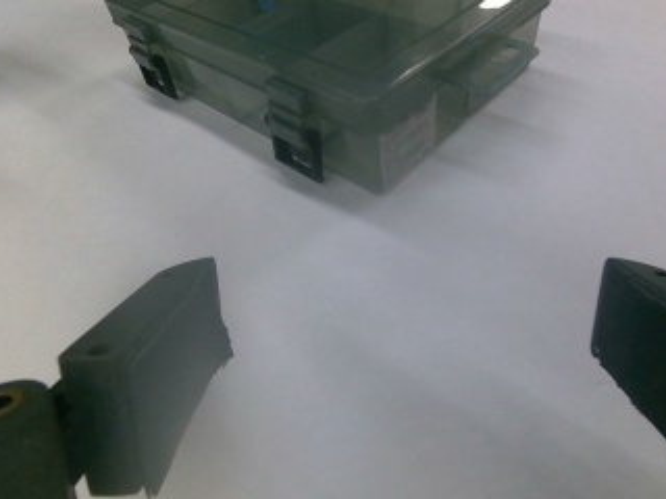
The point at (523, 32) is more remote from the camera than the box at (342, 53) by 3 centimetres.
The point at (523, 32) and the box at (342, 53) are 9 centimetres apart.
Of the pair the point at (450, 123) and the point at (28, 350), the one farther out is the point at (450, 123).
